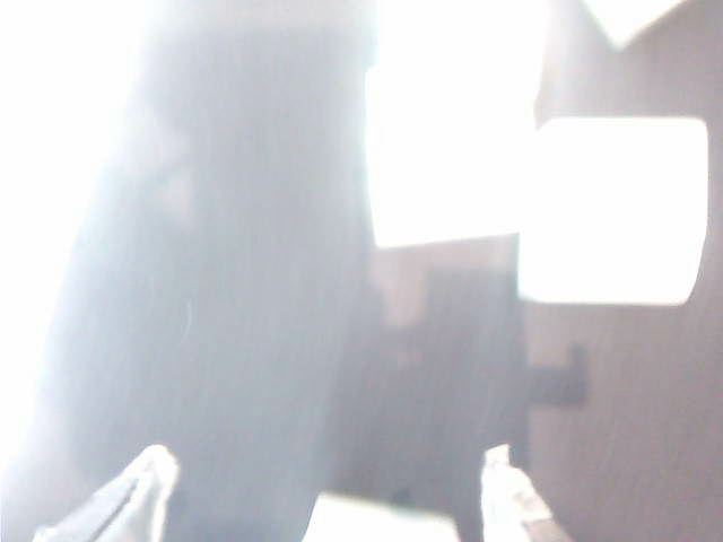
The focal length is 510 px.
Check whether the distance from the camera to the spot at pixel 228,424 exceeds 20 centimeters. Reply YES or NO.
NO
please estimate depth for the spot at pixel 63,50
Use cm. Digits only.
17.1
Not the pixel distance, the real one: how far is the spot at pixel 84,219 from the spot at pixel 303,291? Use cm. Digits only.
7.6
Estimate the camera's range to the spot at pixel 260,464. Use cm. Digits only.
16.9
depth from camera for the spot at pixel 530,211
Use cm. Digits only.
16.8
Let me know the depth of the spot at pixel 298,449. Use cm. Digits only.
16.9
